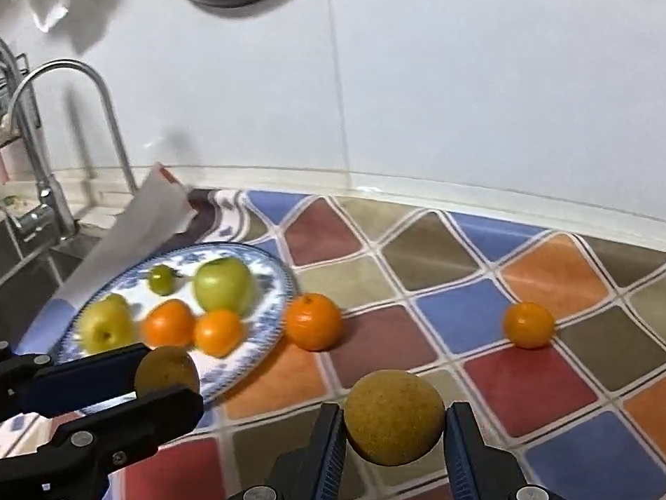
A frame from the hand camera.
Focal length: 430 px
Relative to the green apple located at (222, 282), where is the orange located at (311, 320) along the camera's left/right, up/down and forward/back axes? In mm, please. -> right by 74 millimetres, down by 26 millimetres, back by 20 millimetres
Does the width of the orange located at (311, 320) fall short of 100 millimetres? True or false? -> true
